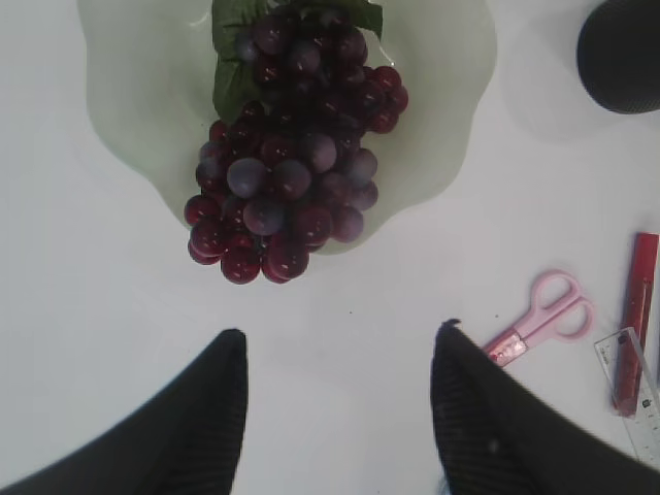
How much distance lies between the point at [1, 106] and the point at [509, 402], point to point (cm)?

Approximately 33.4 cm.

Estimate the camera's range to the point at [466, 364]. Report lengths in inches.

About 3.9 in.

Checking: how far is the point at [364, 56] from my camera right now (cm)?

That's 28.1 cm.

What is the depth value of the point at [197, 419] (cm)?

The point at [197, 419] sits about 8.2 cm away.

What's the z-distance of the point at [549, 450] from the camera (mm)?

About 71 mm.

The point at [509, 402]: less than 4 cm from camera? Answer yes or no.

no

